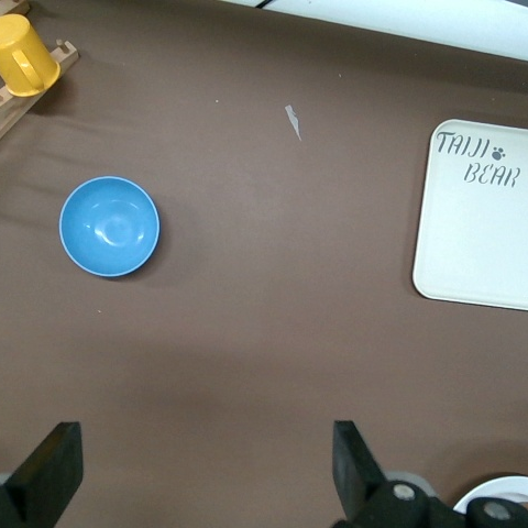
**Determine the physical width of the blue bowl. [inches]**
5.2 inches

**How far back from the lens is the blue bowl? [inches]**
23.9 inches

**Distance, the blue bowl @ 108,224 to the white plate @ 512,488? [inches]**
27.6 inches

